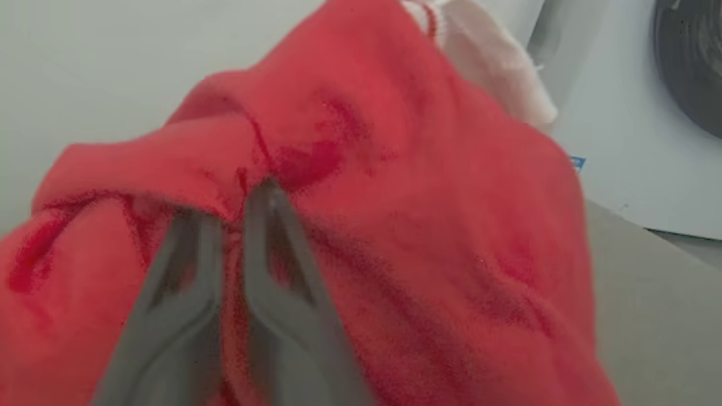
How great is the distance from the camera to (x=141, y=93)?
0.56 metres

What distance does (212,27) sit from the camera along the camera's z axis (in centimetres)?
58.7

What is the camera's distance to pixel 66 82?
1.661 ft

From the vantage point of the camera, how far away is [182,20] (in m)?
0.56

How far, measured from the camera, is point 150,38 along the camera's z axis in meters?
0.54
